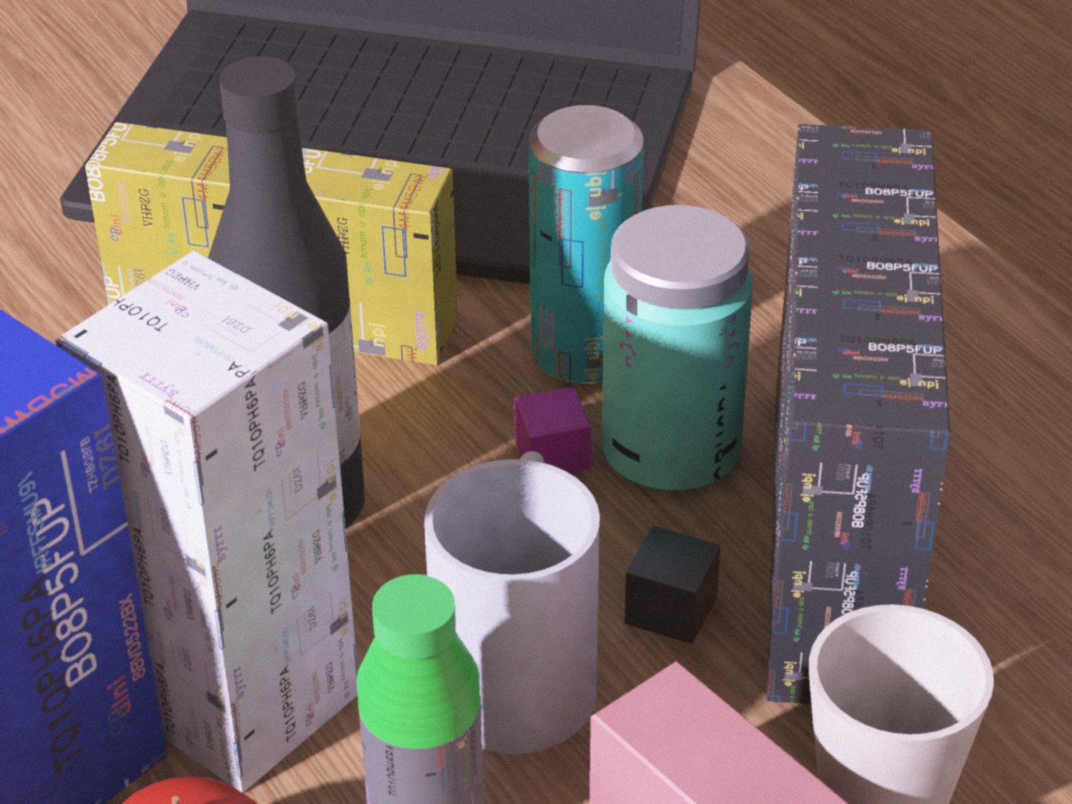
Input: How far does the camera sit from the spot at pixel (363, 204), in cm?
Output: 106.3 centimeters
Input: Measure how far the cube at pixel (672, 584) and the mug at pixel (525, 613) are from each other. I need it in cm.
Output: 10.4 centimeters
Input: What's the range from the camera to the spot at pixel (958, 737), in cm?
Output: 83.2 centimeters
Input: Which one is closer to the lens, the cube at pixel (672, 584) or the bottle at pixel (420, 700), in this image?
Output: the bottle
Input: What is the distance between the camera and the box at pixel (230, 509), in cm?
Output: 82.1 centimeters
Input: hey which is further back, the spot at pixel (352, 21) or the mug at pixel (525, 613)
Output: the spot at pixel (352, 21)
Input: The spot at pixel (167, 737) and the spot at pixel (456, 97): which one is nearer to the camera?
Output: the spot at pixel (167, 737)
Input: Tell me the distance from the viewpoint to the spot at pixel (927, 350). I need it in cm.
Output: 87.6 centimeters
